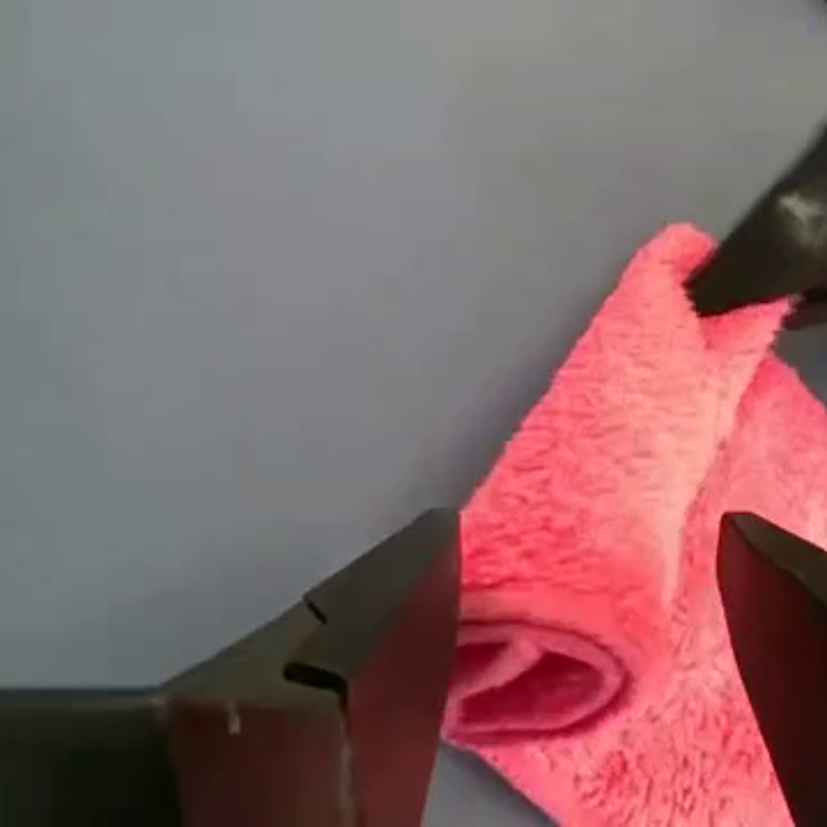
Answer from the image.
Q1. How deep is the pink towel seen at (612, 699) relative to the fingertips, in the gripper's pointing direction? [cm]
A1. 0.7 cm

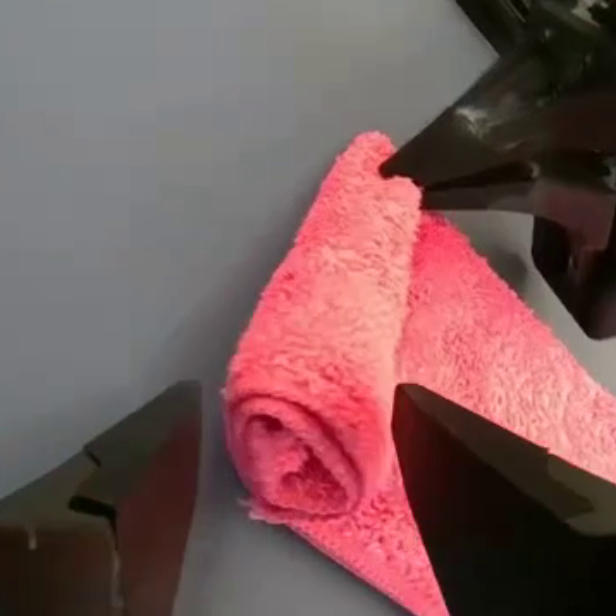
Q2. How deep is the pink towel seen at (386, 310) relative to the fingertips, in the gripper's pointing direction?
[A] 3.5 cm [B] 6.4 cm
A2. [A] 3.5 cm

